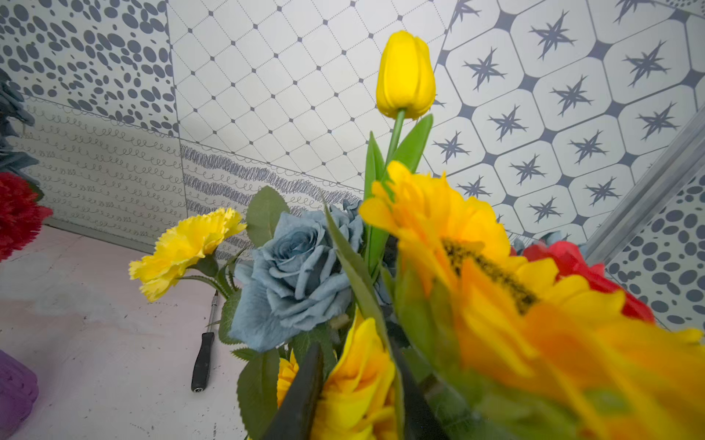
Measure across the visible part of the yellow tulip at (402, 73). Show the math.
Actual span ≈ 3.2 cm
Edges: (378, 73), (433, 75)
Span in pixels = √((433 − 378)² + (75 − 73)²) = 55 px
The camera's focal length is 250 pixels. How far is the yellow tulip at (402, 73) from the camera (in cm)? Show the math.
Distance = focal length × actual span / span in pixels = 250 × 3.2 / 55 = 14.5 cm
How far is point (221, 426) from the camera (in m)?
0.352
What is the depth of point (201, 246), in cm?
15.2
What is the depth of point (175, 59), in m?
0.399
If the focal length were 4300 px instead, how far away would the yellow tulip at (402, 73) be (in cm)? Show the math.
Distance = focal length × actual span / span in pixels = 4300 × 3.2 / 55 = 250.2 cm
